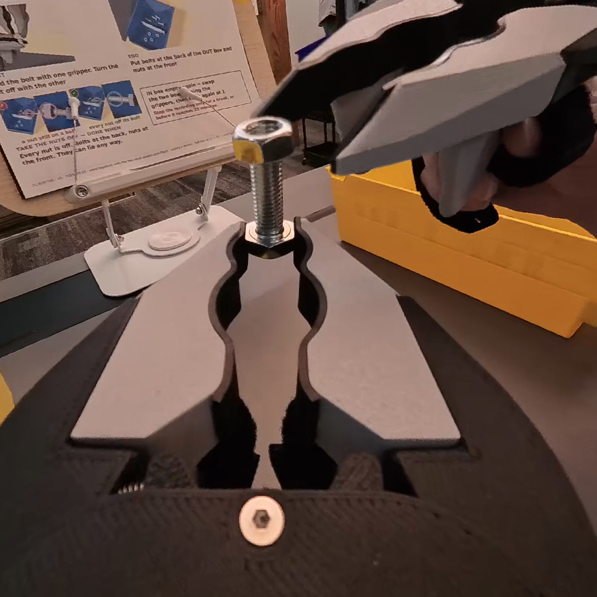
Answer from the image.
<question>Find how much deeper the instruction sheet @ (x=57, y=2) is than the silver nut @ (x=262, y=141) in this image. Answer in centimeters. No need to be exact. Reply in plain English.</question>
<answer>The camera's distance to the instruction sheet @ (x=57, y=2) is greater than its distance to the silver nut @ (x=262, y=141) by 22 centimeters.</answer>
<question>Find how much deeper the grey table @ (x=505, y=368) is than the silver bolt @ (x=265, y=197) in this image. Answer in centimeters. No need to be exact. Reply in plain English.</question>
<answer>The camera's distance to the grey table @ (x=505, y=368) is greater than its distance to the silver bolt @ (x=265, y=197) by 21 centimeters.</answer>
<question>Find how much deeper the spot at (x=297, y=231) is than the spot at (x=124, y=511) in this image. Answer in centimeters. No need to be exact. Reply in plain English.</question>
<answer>The camera's distance to the spot at (x=297, y=231) is greater than its distance to the spot at (x=124, y=511) by 7 centimeters.</answer>
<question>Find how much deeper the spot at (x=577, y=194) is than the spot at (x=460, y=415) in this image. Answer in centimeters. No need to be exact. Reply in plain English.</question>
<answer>The camera's distance to the spot at (x=577, y=194) is greater than its distance to the spot at (x=460, y=415) by 12 centimeters.</answer>
